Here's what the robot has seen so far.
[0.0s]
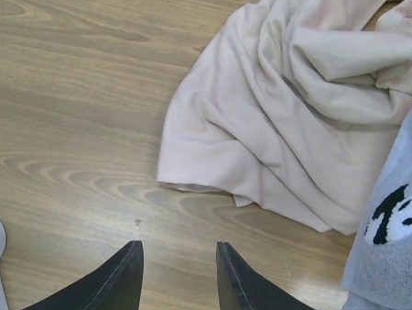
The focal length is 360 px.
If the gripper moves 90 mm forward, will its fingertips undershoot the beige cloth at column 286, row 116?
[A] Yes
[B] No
[A]
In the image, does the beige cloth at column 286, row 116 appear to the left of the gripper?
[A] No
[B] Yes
[A]
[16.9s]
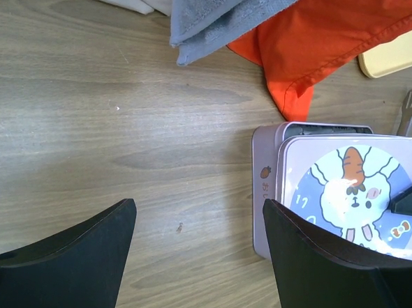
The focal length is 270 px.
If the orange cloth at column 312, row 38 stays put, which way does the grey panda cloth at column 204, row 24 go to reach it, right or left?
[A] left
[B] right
[B]
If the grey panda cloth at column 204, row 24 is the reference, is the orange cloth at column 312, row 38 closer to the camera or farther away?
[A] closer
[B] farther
[B]
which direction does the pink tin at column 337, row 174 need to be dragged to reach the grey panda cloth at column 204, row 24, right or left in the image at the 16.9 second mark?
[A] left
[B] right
[A]
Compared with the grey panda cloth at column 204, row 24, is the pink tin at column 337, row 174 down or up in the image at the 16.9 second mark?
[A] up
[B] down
[B]
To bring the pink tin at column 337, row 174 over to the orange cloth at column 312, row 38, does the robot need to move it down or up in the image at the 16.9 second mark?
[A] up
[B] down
[A]
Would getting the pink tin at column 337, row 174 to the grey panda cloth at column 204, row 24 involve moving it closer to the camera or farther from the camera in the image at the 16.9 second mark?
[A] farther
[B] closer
[B]
